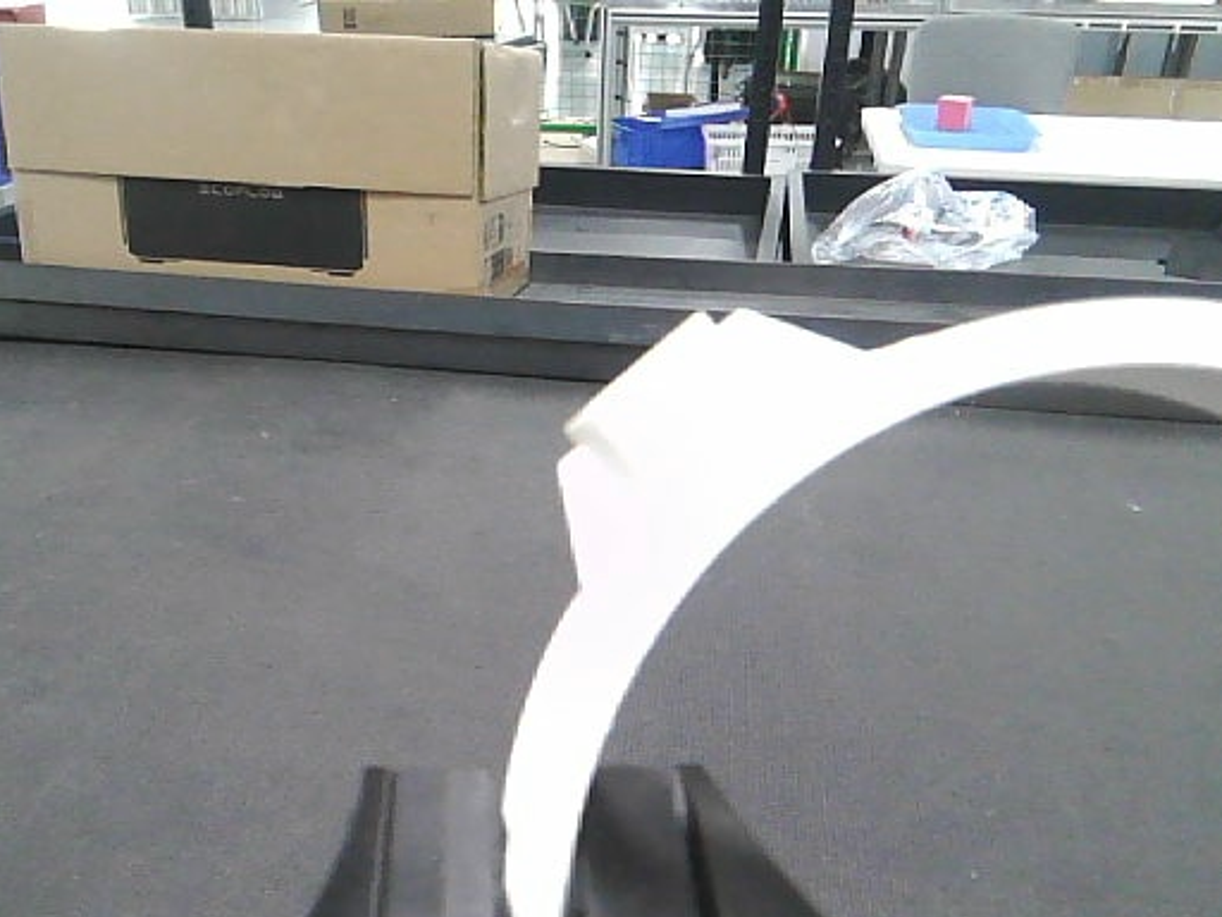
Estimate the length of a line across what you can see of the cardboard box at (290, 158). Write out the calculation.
Actual span ≈ 51.0 cm
Opposite edges: (8, 147), (538, 169)
Span in pixels = sqrt((538 - 8)^2 + (169 - 147)^2) = 530 px
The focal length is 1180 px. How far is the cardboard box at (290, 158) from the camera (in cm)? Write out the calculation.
Depth = focal length * actual span / span in pixels = 1180 * 51.0 / 530 = 113.5 cm
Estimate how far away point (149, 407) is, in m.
1.070
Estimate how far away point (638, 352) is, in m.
1.089
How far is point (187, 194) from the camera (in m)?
1.140
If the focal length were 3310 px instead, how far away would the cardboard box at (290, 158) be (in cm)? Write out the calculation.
Depth = focal length * actual span / span in pixels = 3310 * 51.0 / 530 = 318.5 cm
